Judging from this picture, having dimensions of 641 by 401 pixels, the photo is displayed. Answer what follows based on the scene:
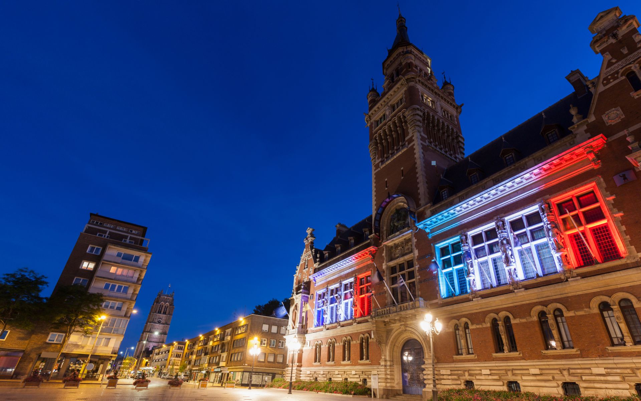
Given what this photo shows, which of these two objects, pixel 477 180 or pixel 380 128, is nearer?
pixel 477 180

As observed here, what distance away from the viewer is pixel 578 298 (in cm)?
1794

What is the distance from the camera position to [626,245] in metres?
16.9

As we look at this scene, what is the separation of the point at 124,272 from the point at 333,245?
3473cm

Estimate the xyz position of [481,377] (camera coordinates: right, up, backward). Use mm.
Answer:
(10722, -11766, -21000)

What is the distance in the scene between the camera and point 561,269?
1878 cm

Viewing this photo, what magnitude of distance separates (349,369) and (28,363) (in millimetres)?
40573

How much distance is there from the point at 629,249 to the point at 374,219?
72.5ft

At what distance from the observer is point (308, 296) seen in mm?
45594

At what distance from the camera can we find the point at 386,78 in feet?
159

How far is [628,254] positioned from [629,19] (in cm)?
1566

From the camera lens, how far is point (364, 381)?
30703mm

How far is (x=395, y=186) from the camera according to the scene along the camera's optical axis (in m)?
36.6

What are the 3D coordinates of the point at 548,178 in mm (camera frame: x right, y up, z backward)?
(15381, 1451, -21266)

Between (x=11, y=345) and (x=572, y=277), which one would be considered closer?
(x=572, y=277)

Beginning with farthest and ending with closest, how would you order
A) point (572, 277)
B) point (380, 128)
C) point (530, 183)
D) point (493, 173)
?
point (380, 128)
point (493, 173)
point (530, 183)
point (572, 277)

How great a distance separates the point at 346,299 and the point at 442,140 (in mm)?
22546

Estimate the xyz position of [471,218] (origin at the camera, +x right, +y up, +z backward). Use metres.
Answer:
(12.22, -1.45, -25.58)

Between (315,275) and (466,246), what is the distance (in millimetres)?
24434

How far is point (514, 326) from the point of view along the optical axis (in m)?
20.3

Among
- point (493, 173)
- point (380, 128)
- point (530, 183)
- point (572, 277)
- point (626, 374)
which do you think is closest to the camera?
point (626, 374)

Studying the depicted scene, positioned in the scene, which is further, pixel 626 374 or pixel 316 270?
pixel 316 270

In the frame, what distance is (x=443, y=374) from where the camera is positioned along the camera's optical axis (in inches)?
918
